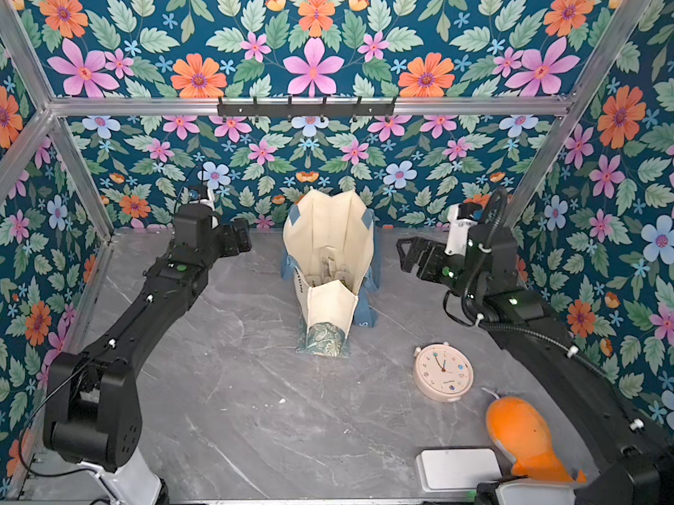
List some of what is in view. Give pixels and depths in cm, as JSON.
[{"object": "black hook rail", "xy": [276, 110], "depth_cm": 93.9}, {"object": "white rectangular box", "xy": [440, 470], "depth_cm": 78.5}, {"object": "pink round alarm clock", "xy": [443, 371], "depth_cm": 92.5}]
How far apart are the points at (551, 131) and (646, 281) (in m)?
0.419
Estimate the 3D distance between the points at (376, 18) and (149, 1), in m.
0.441
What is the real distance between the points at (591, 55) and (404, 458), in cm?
92.6
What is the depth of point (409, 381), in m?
0.939
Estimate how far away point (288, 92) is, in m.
0.942
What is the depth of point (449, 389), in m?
0.895
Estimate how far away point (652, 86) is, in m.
0.764
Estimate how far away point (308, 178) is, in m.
1.131
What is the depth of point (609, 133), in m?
0.867
